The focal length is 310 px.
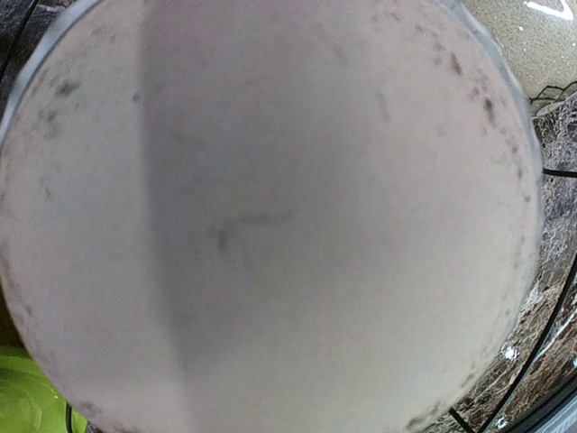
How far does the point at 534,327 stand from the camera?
0.155 metres

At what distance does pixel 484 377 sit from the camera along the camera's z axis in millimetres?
155

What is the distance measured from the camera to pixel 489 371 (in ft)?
0.507

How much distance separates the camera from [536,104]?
0.130 m

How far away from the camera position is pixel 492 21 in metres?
0.120

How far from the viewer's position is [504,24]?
0.397ft

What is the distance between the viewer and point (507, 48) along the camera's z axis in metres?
0.123

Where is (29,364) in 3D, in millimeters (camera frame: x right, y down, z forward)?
(-87, 51, 73)

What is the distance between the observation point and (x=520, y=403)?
0.553 feet

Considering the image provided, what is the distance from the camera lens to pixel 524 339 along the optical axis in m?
0.155

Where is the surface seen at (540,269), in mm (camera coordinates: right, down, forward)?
(166, 33, 147)

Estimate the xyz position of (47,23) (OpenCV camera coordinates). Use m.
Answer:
(-0.115, -0.095, 0.100)
